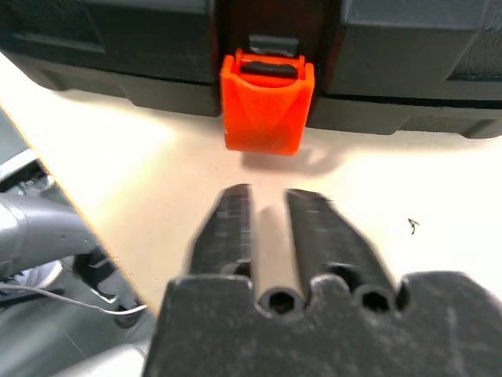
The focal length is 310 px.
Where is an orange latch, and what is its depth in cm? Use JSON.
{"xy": [267, 90], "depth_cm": 8.8}
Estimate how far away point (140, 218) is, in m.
0.123
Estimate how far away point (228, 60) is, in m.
0.093
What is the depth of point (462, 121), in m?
0.120
